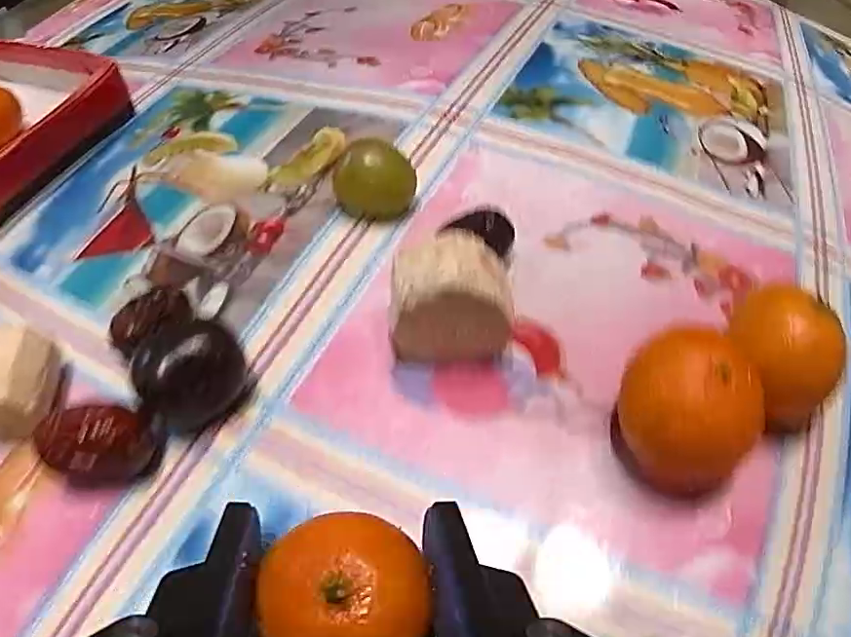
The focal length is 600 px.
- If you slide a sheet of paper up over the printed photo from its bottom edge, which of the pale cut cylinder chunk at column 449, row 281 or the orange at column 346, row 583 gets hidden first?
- The orange.
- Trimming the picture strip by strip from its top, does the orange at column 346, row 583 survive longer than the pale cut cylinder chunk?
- Yes.
